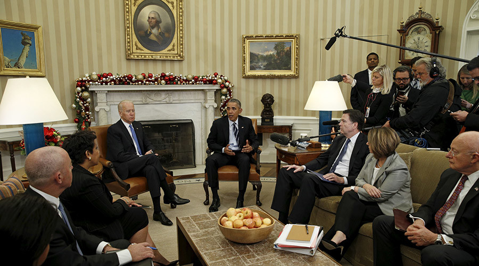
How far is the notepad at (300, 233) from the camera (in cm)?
241.6
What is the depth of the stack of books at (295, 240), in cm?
235.9
